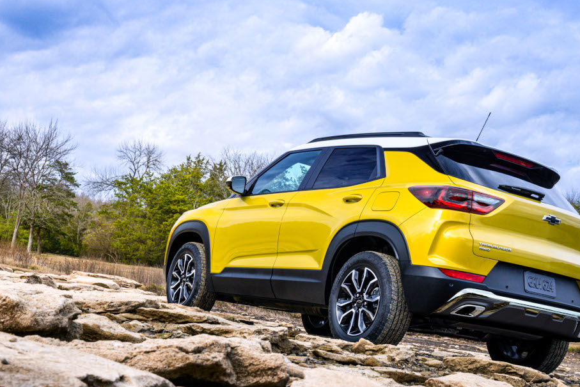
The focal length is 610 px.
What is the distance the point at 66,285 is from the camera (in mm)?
7619

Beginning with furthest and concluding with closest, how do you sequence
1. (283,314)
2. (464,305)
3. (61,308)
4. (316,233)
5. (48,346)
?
(283,314) > (316,233) > (464,305) > (61,308) > (48,346)

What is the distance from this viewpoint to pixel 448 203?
4753 mm

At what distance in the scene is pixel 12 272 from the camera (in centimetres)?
858

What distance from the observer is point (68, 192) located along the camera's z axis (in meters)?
47.1

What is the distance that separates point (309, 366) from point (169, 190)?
38422mm

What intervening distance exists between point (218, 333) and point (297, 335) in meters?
0.91

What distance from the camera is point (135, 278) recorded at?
57.8 ft

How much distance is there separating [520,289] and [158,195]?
127ft

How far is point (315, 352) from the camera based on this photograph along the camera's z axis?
449cm

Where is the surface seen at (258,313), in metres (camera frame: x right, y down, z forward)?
(-0.53, 2.03, 10.15)

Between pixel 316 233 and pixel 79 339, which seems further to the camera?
pixel 316 233

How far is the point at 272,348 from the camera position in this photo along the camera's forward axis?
13.9 ft

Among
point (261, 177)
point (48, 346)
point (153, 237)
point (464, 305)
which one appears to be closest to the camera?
point (48, 346)

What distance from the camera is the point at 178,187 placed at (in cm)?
4192

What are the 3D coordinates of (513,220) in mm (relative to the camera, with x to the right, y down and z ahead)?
(1808, 220, 4848)

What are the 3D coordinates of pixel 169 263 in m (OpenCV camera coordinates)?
(-1.55, 0.91, 7.82)

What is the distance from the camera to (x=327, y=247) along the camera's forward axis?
5.59 metres

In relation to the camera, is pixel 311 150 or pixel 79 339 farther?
pixel 311 150

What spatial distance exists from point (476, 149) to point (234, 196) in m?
3.66

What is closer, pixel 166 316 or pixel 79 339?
pixel 79 339

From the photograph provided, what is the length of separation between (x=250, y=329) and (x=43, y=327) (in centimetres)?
189

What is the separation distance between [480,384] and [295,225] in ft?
8.38
